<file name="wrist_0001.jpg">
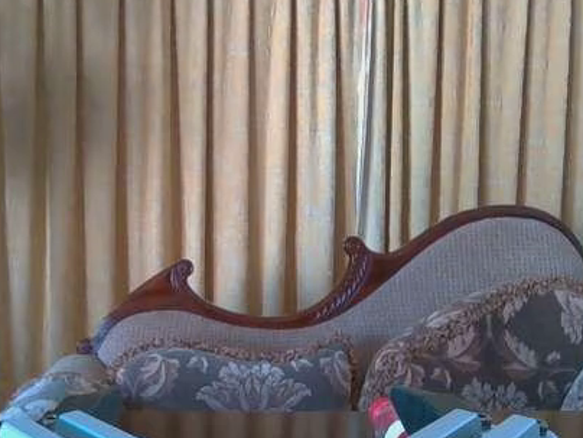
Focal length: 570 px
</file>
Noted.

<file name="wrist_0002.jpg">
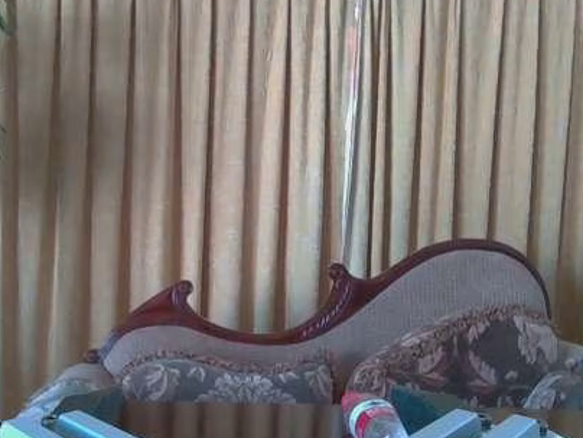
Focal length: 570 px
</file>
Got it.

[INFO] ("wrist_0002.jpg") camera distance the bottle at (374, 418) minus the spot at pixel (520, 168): -215 cm
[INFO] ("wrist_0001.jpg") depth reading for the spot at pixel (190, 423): 62 cm
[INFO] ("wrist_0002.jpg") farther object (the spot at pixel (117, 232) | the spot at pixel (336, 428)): the spot at pixel (117, 232)
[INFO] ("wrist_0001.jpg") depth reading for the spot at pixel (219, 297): 236 cm
